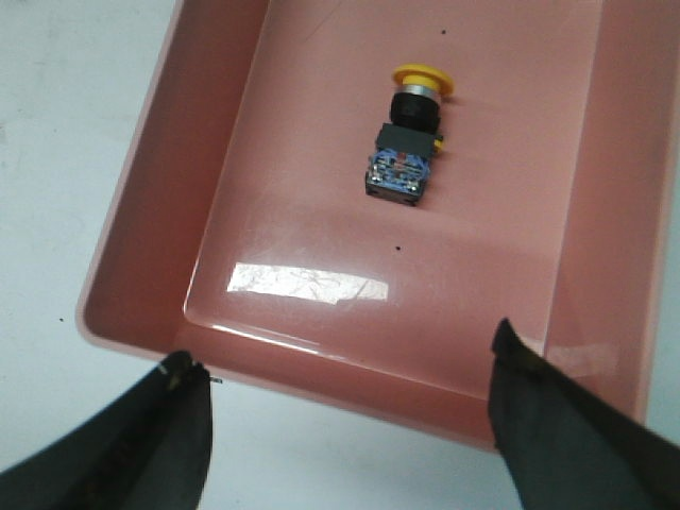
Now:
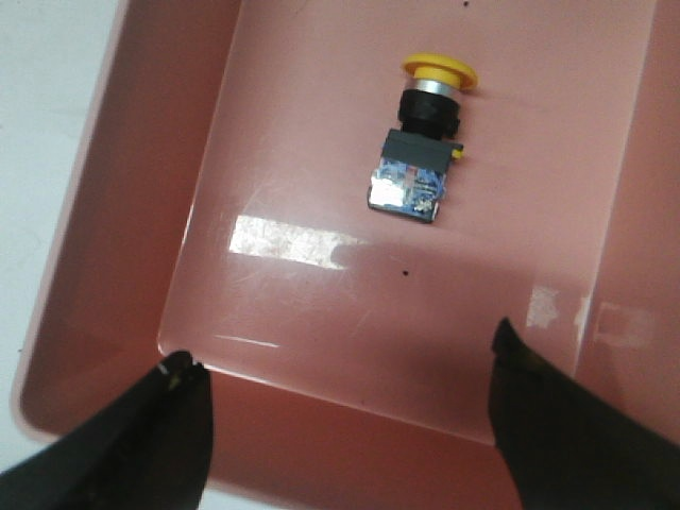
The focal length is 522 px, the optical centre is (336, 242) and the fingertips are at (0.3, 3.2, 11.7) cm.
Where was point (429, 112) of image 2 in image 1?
[415, 110]
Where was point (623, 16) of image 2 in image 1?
[573, 42]
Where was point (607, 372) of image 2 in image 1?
[571, 326]
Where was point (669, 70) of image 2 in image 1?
[611, 79]
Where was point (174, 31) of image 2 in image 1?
[210, 47]
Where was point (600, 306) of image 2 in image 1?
[565, 277]
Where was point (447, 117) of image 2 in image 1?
[430, 115]
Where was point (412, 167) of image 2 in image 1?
[402, 153]
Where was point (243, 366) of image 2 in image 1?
[257, 328]
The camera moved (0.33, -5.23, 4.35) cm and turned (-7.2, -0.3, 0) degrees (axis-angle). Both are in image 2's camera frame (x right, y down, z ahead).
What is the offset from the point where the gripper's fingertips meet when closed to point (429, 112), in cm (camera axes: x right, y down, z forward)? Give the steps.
Same point in image 1: (415, 110)
Lens distortion: small
Corrected for the turn = (415, 110) rotated by (7.2, 0.3, 0) degrees = (421, 37)
Disparity in y = 37 − 112 = -75 px
Pixels from centre = 37 − 242 = -205 px
Depth = (focal length × move down − pixels from centre × move ahead) / disparity = (522 × (-5.23) − (-205) × 4.35) / (-75) = (-2730.06 − (-891.75)) / (-75) = -1838.31 / (-75) = 24.5 cm
Right of the camera = (x − centre x) × depth / focal length = (429 − 336) × 24.5 / 522 = 4.4 cm
Down from the camera = (y − centre y) × depth / focal length = (112 − 242) × 24.5 / 522 = -6.1 cm
From the fingertips = (right, down, depth) − fingertips = (4.4, -6.1, 24.5) − (0.3, 3.2, 11.7) = (4.1, -9.3, 12.8) cm
Is that point where the fingertips would close? no
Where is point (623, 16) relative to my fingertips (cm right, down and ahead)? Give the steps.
Same point in image 1: (573, 42)
Lens distortion: small
Corrected for the turn = (573, 42) rotated by (7.2, 0.3, 0) degrees = (590, -38)
Disparity in y = -38 − 16 = -54 px
Pixels from centre = -38 − 242 = -280 px
Depth = (focal length × move down − pixels from centre × move ahead) / disparity = (522 × (-5.23) − (-280) × 4.35) / (-54) = (-2730.06 − (-1218)) / (-54) = -1512.06 / (-54) = 28.0 cm
Right of the camera ≈ 15.2 cm
Down from the camera ≈ -12.0 cm
From the fingertips = (right, down, depth) − fingertips = (15.2, -12.0, 28.0) − (0.3, 3.2, 11.7) = (14.9, -15.2, 16.3) cm
Is that point where the fingertips would close? no
